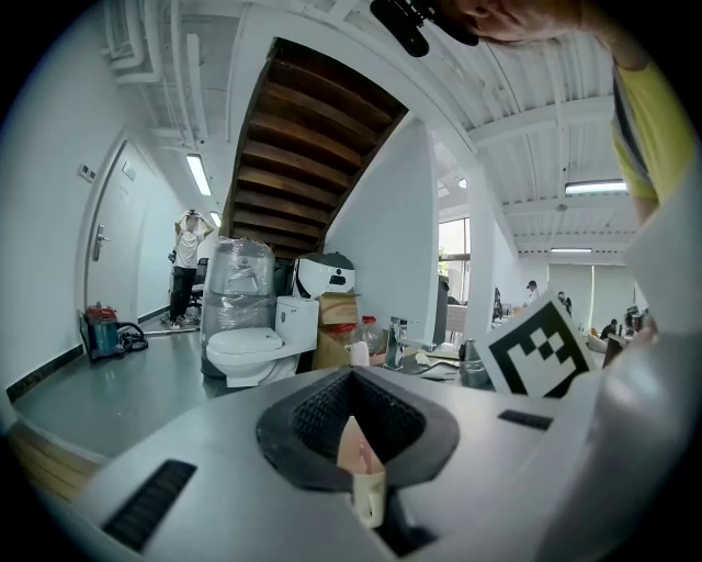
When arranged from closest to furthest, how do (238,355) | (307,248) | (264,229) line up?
(238,355), (264,229), (307,248)

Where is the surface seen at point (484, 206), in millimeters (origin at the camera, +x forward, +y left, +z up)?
(1442, -1474, 835)

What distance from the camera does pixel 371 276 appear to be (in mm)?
1587

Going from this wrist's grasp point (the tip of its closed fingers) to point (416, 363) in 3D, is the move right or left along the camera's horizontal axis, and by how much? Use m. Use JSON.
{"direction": "right", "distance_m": 0.238}

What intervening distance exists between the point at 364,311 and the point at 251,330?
1015 mm

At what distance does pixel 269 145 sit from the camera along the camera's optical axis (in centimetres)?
125.3

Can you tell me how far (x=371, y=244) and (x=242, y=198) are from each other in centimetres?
154.4

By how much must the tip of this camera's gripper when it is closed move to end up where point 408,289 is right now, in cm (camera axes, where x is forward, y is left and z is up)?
(111.7, -43.5, 0.1)

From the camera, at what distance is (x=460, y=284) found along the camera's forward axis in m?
5.797

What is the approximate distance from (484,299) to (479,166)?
155.4cm

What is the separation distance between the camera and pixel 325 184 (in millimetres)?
1781

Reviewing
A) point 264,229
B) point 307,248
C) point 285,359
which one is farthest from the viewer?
point 307,248

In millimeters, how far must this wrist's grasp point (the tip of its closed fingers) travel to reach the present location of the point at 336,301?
1134

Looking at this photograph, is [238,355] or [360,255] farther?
[360,255]

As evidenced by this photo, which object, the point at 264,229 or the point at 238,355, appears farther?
the point at 264,229

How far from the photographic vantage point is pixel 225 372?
0.731 metres

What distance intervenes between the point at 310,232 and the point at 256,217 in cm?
76.9

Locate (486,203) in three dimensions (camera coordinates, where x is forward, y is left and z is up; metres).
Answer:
(1.419, -1.494, 0.870)

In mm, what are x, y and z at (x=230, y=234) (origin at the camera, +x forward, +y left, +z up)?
(1834, 1558, 626)

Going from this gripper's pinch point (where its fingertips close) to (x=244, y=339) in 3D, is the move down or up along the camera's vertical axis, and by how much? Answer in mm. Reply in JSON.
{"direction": "down", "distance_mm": 298}

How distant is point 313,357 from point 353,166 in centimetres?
194.8

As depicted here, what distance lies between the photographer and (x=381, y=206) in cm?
154.2

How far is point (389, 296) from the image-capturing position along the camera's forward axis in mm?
1371

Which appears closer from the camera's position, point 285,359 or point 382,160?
point 285,359

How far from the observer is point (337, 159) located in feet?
5.002

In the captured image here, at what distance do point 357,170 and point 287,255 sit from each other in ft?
5.122

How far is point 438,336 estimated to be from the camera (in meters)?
1.616
